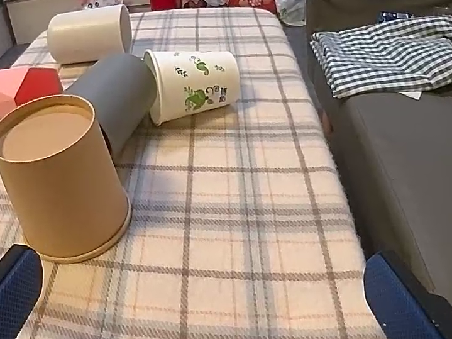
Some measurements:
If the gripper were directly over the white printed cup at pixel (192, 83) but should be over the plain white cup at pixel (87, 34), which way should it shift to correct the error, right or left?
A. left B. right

A.

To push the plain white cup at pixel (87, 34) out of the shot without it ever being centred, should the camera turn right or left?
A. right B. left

A.

